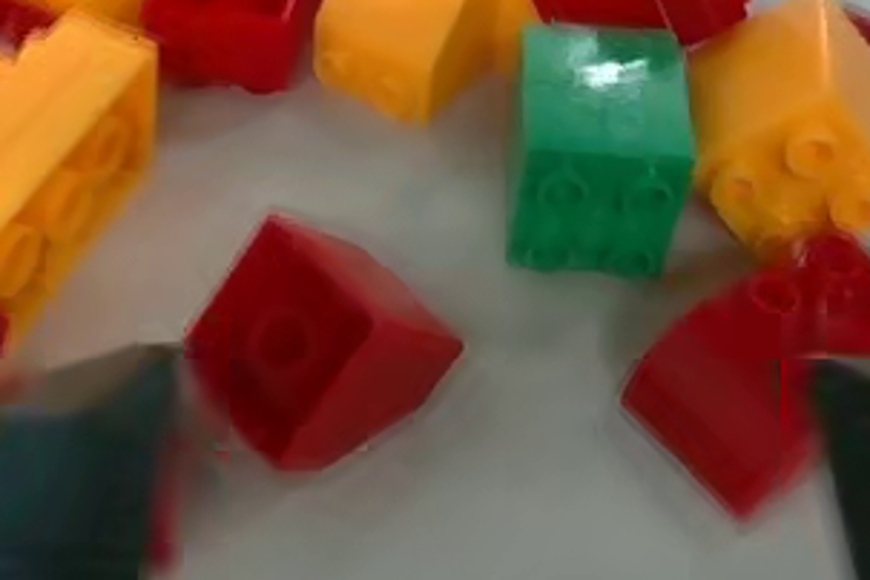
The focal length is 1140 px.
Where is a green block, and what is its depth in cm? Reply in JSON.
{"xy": [601, 139], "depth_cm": 19.3}
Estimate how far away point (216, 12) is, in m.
0.230
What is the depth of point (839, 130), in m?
0.193
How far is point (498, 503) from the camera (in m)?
0.186
